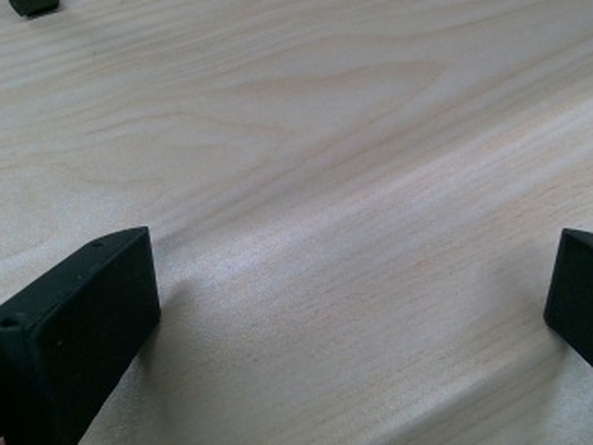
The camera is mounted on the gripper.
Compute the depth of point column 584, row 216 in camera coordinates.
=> around 0.145 meters
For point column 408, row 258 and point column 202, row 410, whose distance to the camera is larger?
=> point column 408, row 258
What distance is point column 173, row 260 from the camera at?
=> around 0.134 meters
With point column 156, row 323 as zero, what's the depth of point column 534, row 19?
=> around 0.098 meters
